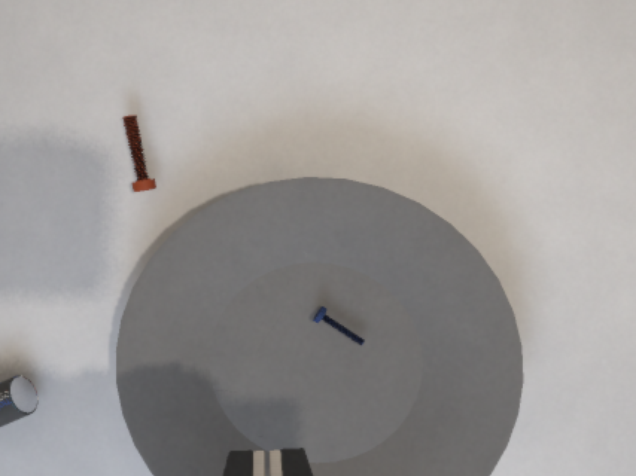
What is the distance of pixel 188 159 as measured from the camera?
0.226 meters

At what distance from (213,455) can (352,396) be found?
0.066 metres

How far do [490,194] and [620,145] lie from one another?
51 millimetres

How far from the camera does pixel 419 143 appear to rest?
224 millimetres

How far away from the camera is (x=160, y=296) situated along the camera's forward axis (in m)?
0.217

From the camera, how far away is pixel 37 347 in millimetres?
238

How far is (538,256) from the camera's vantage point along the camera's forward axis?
230 millimetres

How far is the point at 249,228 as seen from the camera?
0.705 ft

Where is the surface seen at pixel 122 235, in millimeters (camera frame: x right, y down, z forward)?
(-83, -1, 230)

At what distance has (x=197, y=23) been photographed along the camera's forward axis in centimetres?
21.8

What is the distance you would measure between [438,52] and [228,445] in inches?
7.23

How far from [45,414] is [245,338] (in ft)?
0.338

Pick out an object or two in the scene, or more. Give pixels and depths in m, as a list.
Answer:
- bolt (337, 326): 0.226 m
- plate (304, 380): 0.235 m

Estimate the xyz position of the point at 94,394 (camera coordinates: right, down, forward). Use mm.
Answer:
(-102, 72, 241)

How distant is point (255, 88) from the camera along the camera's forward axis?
0.221m
